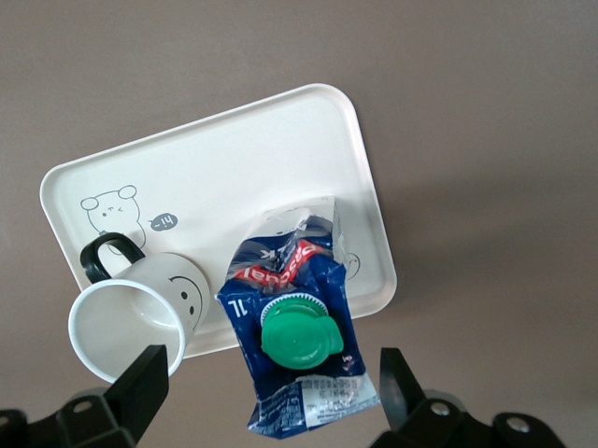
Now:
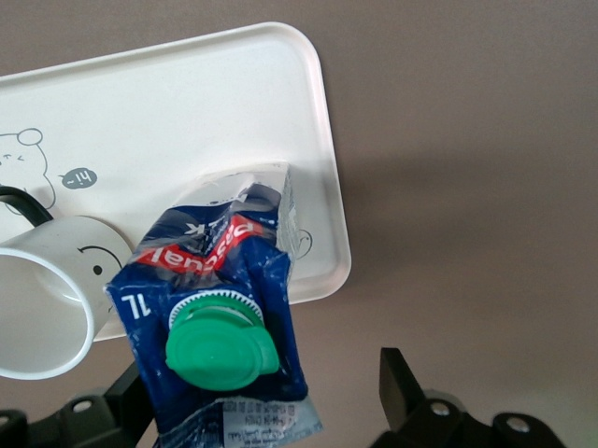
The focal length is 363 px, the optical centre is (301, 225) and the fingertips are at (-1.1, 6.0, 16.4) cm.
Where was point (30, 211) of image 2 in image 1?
[128, 251]
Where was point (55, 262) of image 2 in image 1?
[155, 289]
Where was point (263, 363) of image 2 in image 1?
[331, 344]
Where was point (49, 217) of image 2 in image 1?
[142, 255]
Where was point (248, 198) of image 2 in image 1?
[307, 227]
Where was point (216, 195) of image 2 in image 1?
[280, 227]
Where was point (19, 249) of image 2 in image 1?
[128, 280]
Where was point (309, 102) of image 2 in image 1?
[349, 144]
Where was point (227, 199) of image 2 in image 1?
[289, 229]
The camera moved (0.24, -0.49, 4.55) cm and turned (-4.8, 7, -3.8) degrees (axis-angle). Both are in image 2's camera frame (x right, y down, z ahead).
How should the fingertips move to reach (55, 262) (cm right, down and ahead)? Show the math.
In image 1: (155, 289)
Lens distortion: small
Corrected for the turn = (155, 289) rotated by (4.8, -7, 3.8) degrees = (99, 249)
Shift in x = 99 − 55 = 44 px
Pixels from centre = 99 − 301 = -202 px
Depth = (focal length × move right − pixels from centre × move ahead) / shift = (363 × 0.24 − (-202) × 4.55) / 44 = (87.12 − (-919.1)) / 44 = 1006.22 / 44 = 22.9 cm
Right of the camera ≈ -15.7 cm
Down from the camera ≈ 2.4 cm
Offset = (right, down, depth) − fingertips = (-15.7, 2.4, 22.9) − (-1.1, 6.0, 16.4) = (-14.6, -3.6, 6.5) cm
Between the fingers? no
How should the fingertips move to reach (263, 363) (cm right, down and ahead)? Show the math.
In image 1: (331, 344)
Lens distortion: small
Corrected for the turn = (331, 344) rotated by (4.8, -7, 3.8) degrees = (280, 311)
Shift in y = 311 − 363 = -52 px
Pixels from centre = 311 − 225 = 86 px
Depth = (focal length × move down − pixels from centre × move ahead) / shift = (363 × (-0.49) − 86 × 4.55) / (-52) = (-177.87 − 391.3) / (-52) = -569.17 / (-52) = 10.9 cm
Right of the camera = (x − centre x) × depth / focal length = (263 − 301) × 10.9 / 363 = -1.1 cm
Down from the camera = (y − centre y) × depth / focal length = (363 − 225) × 10.9 / 363 = 4.1 cm
Offset = (right, down, depth) − fingertips = (-1.1, 4.1, 10.9) − (-1.1, 6.0, 16.4) = (0.0, -1.9, -5.5) cm
Between the fingers? no
